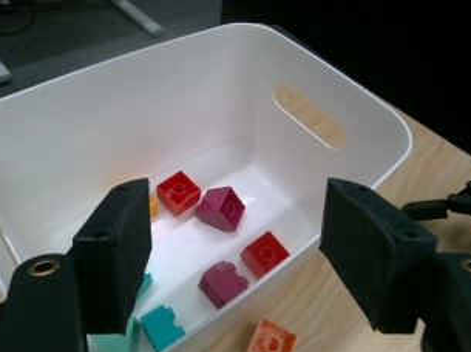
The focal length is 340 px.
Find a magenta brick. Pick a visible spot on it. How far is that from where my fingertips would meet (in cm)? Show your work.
Where the fingertips would meet: at (232, 208), depth ≈ 11.4 cm
Magenta brick: at (221, 209), depth ≈ 31.3 cm
Ahead = object depth - fingertip depth = 31.3 - 11.4 = 19.9 cm
Right of the fingertips ≈ 0.7 cm
Down from the fingertips ≈ 1.4 cm
Straight-line distance = √(ahead² + right² + down²) = √(19.9² + 0.7² + 1.4²) = 20.0 cm
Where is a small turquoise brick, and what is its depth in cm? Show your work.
Location: (164, 332)
Edge pixels: (146, 336), (174, 321)
Span in pixels = √((174 - 146)² + (336 - 321)²) = 32 px
Physical span ≈ 2.2 cm
Distance = focal length · physical span / span in pixels = 340 · 2.2 / 32 = 23.4 cm
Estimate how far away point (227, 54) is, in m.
0.304
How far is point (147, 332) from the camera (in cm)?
25.0
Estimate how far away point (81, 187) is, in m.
0.298
